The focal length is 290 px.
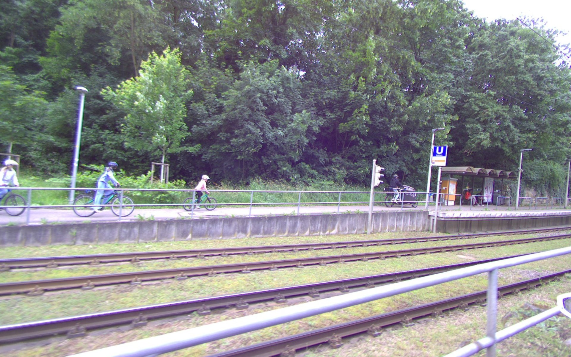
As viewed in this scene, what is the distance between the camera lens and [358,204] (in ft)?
50.2

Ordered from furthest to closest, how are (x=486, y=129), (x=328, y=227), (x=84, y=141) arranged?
(x=486, y=129), (x=84, y=141), (x=328, y=227)

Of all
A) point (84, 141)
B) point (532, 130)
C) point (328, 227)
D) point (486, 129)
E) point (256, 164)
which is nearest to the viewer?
point (328, 227)

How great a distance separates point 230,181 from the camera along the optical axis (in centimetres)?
1730

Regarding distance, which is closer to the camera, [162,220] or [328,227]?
[162,220]

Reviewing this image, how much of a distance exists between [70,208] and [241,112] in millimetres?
7955

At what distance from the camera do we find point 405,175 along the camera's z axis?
74.7ft

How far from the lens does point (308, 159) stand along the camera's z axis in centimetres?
2001

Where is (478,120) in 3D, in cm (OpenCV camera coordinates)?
(1668, -503, 2558)

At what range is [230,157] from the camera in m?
16.9

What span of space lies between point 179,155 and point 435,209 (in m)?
14.6

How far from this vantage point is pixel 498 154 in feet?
83.8

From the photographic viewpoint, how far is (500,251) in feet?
34.7

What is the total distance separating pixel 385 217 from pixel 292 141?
5.95m

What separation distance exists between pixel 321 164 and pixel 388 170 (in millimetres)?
4592

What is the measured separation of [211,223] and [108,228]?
9.29 ft

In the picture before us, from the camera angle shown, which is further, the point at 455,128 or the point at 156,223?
the point at 455,128

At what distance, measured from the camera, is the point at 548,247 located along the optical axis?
38.0 feet

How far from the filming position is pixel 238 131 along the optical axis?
14.8 m

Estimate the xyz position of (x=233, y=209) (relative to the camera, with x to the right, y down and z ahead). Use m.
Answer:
(-2.07, 1.07, 11.21)

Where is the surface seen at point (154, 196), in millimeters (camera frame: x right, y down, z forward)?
(-5259, 597, 11596)

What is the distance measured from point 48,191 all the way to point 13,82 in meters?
4.99

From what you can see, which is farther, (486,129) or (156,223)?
(486,129)
